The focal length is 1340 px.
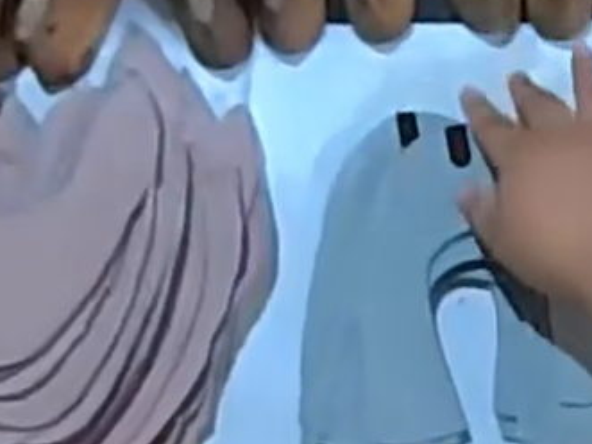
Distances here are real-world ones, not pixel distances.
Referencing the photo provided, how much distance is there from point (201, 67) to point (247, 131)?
0.053 m

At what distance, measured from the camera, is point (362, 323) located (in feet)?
2.324

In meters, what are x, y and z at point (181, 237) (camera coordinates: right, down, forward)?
(-0.060, 0.008, 0.731)

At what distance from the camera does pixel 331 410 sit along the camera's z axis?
0.705 meters

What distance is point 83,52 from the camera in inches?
31.81

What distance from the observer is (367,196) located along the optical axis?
2.406 ft

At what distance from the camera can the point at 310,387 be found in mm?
720

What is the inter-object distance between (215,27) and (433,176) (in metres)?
0.161

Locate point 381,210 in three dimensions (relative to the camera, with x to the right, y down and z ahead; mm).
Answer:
(47, -6, 728)

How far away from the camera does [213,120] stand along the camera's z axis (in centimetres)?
78.3

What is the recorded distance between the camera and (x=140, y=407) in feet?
2.337

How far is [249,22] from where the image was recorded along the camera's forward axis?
80.1cm

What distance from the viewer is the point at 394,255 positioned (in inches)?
28.35

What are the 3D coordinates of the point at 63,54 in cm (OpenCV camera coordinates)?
(-13.2, -9.7, 80.0)
